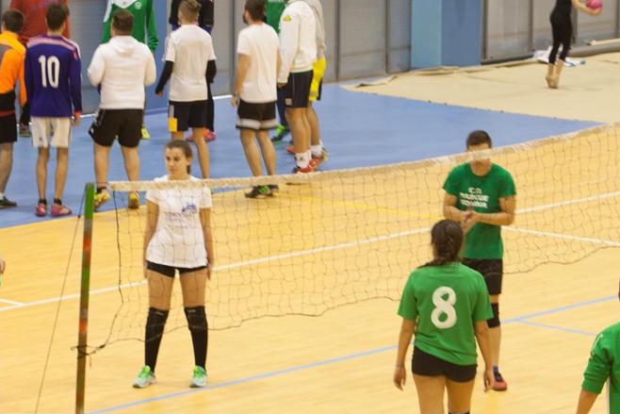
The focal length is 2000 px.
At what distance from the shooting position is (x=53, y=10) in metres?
22.0

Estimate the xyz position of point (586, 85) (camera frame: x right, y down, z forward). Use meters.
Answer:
(4.33, -1.91, 31.28)

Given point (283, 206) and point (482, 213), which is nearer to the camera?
point (482, 213)

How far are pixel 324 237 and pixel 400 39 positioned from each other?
12.2m

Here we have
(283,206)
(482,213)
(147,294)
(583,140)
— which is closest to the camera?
(482,213)

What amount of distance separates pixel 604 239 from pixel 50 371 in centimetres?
718

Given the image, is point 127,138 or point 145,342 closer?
point 145,342

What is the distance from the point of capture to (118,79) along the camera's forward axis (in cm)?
2192

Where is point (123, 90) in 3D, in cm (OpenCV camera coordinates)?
(-202, -127, 2196)

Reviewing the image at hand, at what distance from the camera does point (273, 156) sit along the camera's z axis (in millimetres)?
22722

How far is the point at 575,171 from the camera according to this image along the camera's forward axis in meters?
25.0

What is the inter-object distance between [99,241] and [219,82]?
919cm

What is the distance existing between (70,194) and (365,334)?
700 centimetres

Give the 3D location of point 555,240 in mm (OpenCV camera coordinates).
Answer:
(2586, 357, 21029)

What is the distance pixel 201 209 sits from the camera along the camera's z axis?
15.3m

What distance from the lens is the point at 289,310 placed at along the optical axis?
18.2 meters

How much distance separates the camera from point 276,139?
26.6 meters

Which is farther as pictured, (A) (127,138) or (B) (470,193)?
(A) (127,138)

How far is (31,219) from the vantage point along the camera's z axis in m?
22.1

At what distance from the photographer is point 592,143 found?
27.5 meters

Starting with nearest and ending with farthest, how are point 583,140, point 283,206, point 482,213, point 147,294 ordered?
point 482,213, point 147,294, point 283,206, point 583,140

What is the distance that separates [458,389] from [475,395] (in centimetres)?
296

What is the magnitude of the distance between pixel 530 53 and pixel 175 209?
19.7 m
